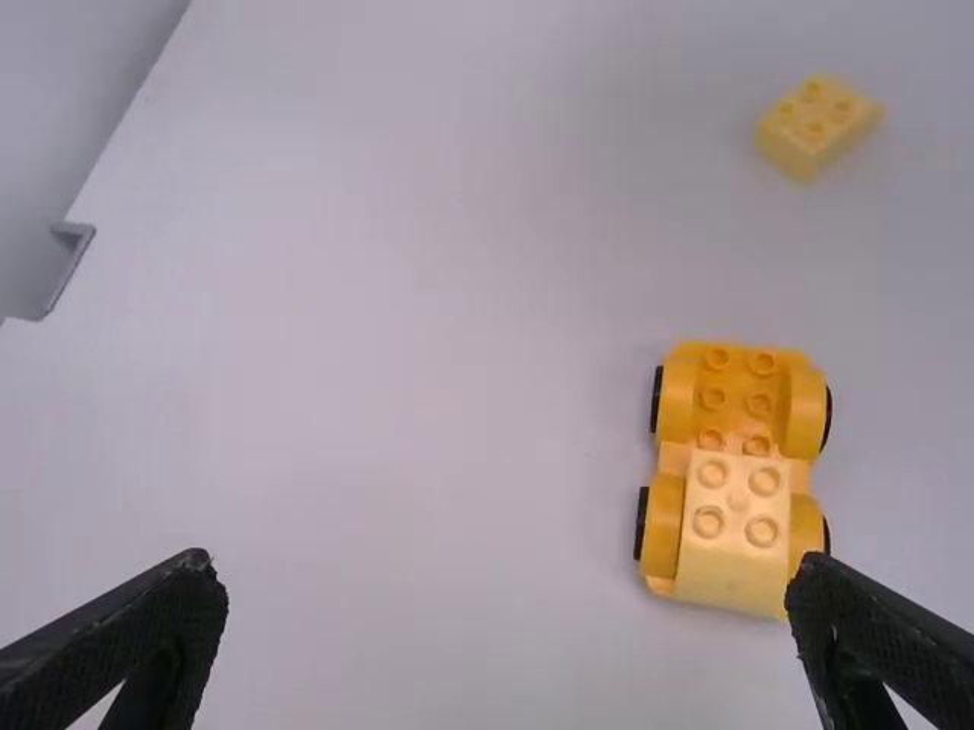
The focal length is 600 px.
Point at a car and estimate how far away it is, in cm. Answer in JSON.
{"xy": [734, 479], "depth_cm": 19.1}
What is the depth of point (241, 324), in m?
0.305
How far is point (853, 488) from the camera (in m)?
0.218
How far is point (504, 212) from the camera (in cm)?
29.7
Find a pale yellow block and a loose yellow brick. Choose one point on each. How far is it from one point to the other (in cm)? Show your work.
Pale yellow block: pixel (734, 525), depth ≈ 18.6 cm
Loose yellow brick: pixel (819, 125), depth ≈ 25.4 cm
Offset across the image ≈ 16.8 cm
Depth offset = 25.4 - 18.6 = 6.8 cm
Straight-line distance = √(offset across the image² + depth offset²) = √(16.8² + 6.8²) = 18.1 cm
